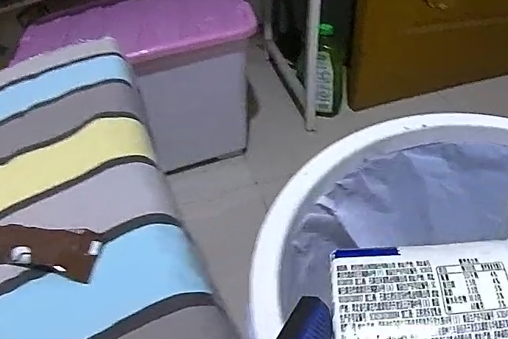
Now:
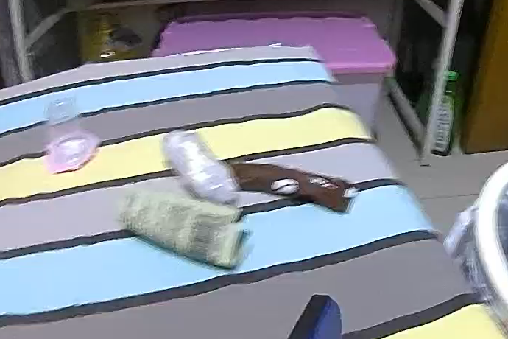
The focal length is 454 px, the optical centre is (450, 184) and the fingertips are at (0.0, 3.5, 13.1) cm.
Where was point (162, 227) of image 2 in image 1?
out of view
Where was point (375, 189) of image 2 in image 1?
[128, 235]
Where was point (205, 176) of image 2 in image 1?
out of view
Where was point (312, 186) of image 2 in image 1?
[52, 247]
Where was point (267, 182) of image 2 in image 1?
[8, 251]
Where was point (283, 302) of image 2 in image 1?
out of view
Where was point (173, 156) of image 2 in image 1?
out of view
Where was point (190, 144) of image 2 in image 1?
out of view
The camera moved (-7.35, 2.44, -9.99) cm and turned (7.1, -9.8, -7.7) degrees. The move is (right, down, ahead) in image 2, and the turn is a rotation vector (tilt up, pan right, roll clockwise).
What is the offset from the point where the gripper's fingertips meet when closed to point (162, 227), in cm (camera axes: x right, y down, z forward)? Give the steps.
In image 1: out of view, so can't triangulate
Depth ≈ 20.6 cm
Right of the camera ≈ -15.3 cm
Down from the camera ≈ 2.3 cm
Offset = (right, down, depth) - fingertips = (-15.3, 2.3, 20.6) - (0.0, 3.5, 13.1) = (-15.3, -1.2, 7.5) cm
Between the fingers? no
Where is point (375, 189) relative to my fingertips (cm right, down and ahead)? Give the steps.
In image 1: (128, 235)
Lens distortion: too large to triangulate
Depth ≈ 29.2 cm
Right of the camera = (x - centre x) * depth / focal length = (375 - 450) * 29.2 / 454 = -4.8 cm
Down from the camera = (y - centre y) * depth / focal length = (189 - 184) * 29.2 / 454 = 0.3 cm
Offset = (right, down, depth) - fingertips = (-4.8, 0.3, 29.2) - (0.0, 3.5, 13.1) = (-4.8, -3.2, 16.1) cm
Between the fingers? no
